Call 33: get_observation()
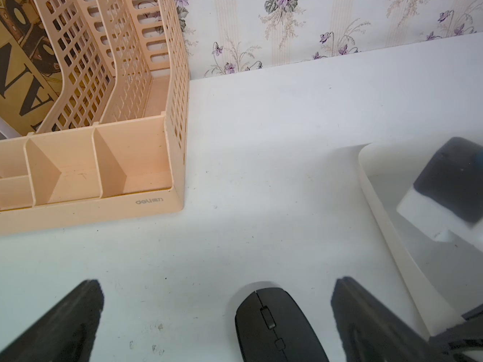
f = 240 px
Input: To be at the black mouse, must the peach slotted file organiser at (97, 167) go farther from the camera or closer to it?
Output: Closer.
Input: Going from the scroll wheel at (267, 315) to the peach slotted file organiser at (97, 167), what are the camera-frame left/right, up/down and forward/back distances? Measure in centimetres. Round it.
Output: Left 17 centimeters, up 11 centimeters and forward 7 centimeters.
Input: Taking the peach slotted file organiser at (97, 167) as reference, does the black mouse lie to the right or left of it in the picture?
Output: Right.
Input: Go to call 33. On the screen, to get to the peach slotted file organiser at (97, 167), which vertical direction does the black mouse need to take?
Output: Up.
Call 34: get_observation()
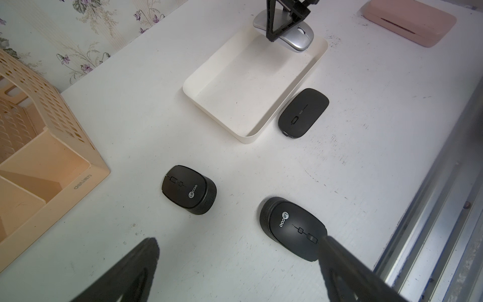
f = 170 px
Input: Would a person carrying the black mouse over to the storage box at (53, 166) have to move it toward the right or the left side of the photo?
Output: Left.
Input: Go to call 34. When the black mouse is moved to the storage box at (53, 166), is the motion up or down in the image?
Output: Up.
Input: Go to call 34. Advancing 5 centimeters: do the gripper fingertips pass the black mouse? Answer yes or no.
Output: No.
